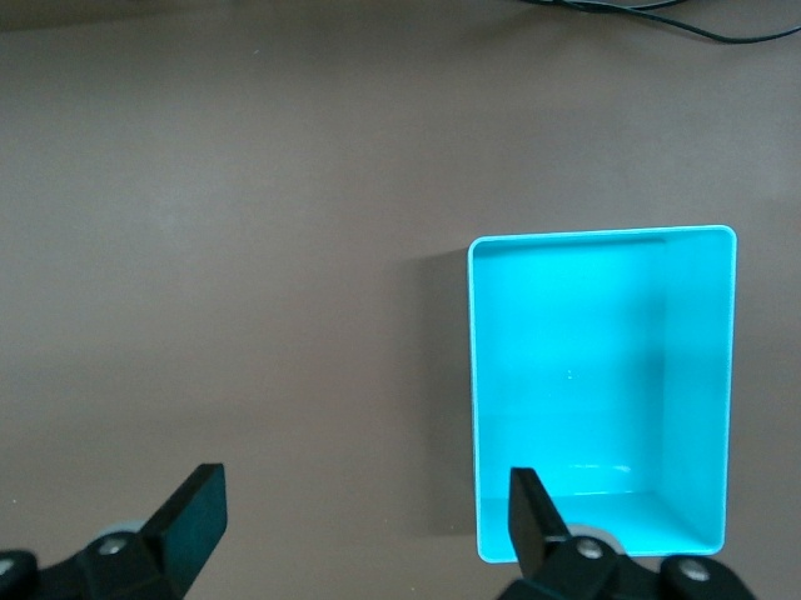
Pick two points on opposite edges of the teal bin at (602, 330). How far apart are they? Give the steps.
Physical size: about 25.0 cm
Edge pixels: (473, 397), (728, 390)
Size in pixels = sqrt((728 - 473)^2 + (397 - 390)^2) = 255 px
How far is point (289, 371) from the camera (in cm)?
55.7
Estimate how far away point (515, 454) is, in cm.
56.0
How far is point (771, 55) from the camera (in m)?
0.51
